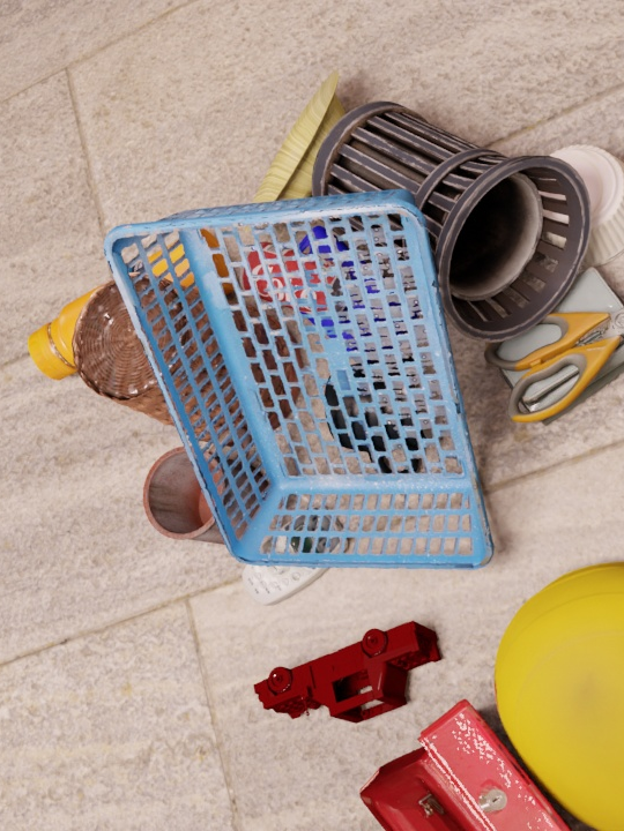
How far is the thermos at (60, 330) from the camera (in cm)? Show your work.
Opposite edges: (35, 363), (216, 241)
True size across the line of sight ≈ 23.8 cm
Size in pixels = √((216 - 35)² + (363 - 241)²) = 218 px
Focal length ≈ 1060 px
Distance = focal length × true size / size in pixels = 1060 × 23.8 / 218 = 115.7 cm
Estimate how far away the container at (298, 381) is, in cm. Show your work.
Opposite edges: (257, 204), (335, 567)
True size across the line of sight ≈ 31.6 cm
Size in pixels = √((335 - 257)² + (567 - 204)²) = 371 px
Distance = focal length × true size / size in pixels = 1060 × 31.6 / 371 = 90.3 cm
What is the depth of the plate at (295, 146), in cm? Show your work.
Opposite edges: (337, 74), (271, 201)
True size across the line of sight ≈ 14.6 cm
Size in pixels = √((337 - 271)² + (201 - 74)²) = 143 px
Distance = focal length × true size / size in pixels = 1060 × 14.6 / 143 = 108.2 cm
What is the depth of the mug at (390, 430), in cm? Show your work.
Opposite edges: (329, 416), (446, 417)
True size across the line of sight ≈ 11.3 cm
Size in pixels = √((446 - 329)² + (417 - 416)²) = 117 px
Distance = focal length × true size / size in pixels = 1060 × 11.3 / 117 = 102.4 cm
